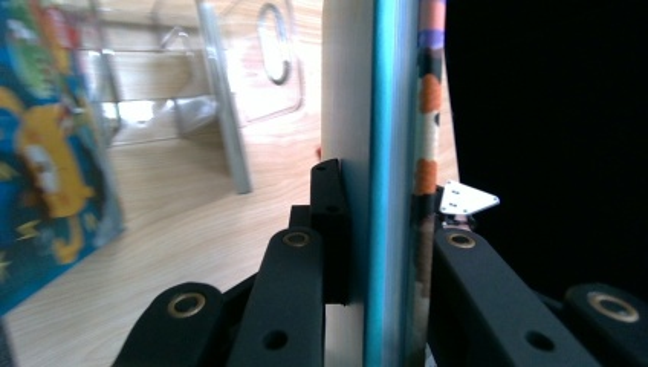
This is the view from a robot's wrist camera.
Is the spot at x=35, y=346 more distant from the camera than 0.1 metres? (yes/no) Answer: yes
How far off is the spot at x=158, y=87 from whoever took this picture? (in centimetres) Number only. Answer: 38.0
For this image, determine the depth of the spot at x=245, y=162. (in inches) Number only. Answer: 12.7
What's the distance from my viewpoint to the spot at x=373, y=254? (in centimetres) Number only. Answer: 6.4
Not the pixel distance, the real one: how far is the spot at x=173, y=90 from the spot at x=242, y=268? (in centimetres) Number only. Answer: 23.8
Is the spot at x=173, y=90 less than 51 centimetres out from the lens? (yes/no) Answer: yes
